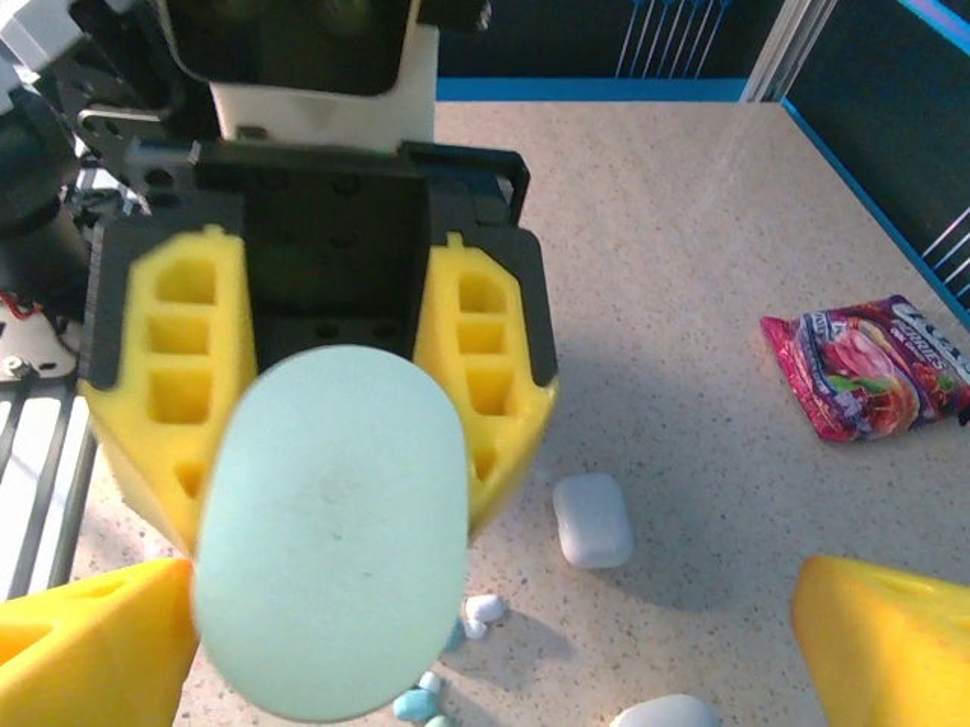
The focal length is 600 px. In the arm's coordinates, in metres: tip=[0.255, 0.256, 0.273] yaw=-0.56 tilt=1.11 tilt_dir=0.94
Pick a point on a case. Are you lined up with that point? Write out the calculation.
Case: pixel (329, 552)
Going straight down, the gripper lands: below the image
Offset right in the image ≈ -0.026 m
Offset up in the image ≈ 0.002 m
Image right, in the arm's axes = (cos(yaw), sin(yaw)) = (cos(-0.56), sin(-0.56)) = (0.847, -0.531)
Image up, in the arm's axes = (-sin(yaw), cos(yaw)) = (0.531, 0.847)
Move = offset right × image right + offset up × image up = -0.026 × (0.847, -0.531) + 0.002 × (0.531, 0.847) = (-0.021, 0.015) m
Goal = tip + move = (0.255, 0.256) + (-0.021, 0.015) = (0.234, 0.271) m
Distance to move = √((-0.021)² + 0.015²) = 0.026 m
Lined up (within 0.02 m)? 0.026 ≥ 0.02, so no
